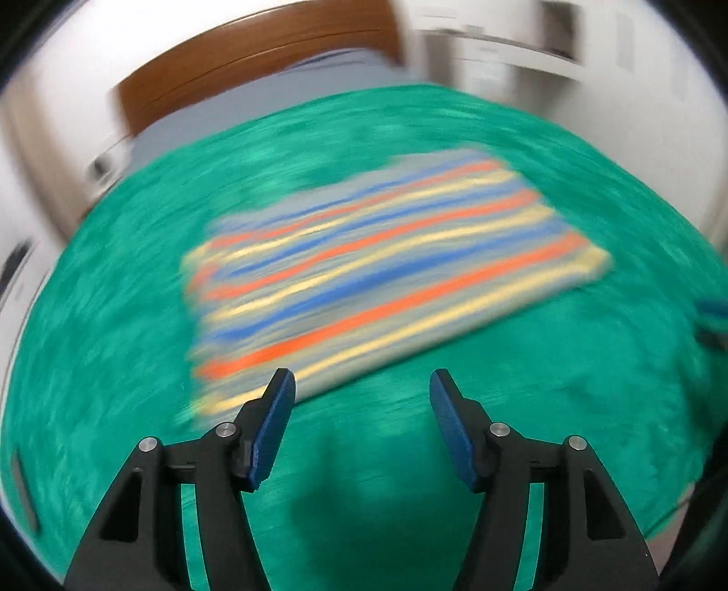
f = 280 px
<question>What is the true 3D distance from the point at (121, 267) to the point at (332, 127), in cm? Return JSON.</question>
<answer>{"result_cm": 49}</answer>
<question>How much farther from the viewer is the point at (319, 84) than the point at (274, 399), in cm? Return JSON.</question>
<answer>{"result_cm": 85}</answer>
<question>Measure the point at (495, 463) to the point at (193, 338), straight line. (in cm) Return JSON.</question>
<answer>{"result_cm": 24}</answer>
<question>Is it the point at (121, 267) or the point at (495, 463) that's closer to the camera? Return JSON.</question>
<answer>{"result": "point at (495, 463)"}</answer>
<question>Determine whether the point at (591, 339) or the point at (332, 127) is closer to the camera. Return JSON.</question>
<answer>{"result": "point at (591, 339)"}</answer>
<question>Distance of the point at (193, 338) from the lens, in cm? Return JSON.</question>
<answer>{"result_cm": 21}</answer>
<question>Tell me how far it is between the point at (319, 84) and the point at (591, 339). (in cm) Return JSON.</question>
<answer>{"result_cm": 130}</answer>
